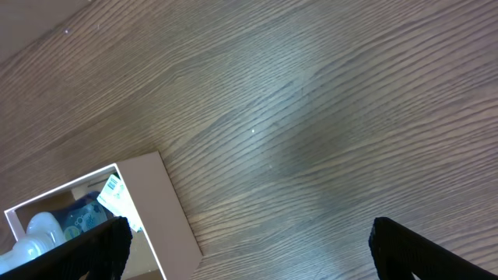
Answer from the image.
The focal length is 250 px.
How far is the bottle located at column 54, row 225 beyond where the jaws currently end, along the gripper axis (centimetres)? 17.8 cm in the pointing direction.
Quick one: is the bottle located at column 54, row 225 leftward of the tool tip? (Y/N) Y.
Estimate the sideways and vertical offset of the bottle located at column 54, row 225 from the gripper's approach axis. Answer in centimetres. Shift 25.4 cm left and 17.0 cm down.
